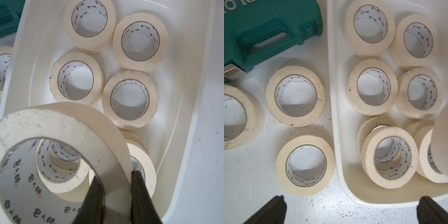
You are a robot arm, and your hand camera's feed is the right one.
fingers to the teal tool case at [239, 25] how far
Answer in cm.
Distance is 32.8 cm.
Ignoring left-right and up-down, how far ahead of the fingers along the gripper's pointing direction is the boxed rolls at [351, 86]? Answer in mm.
237 mm more.
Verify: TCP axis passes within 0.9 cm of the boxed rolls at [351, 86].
no
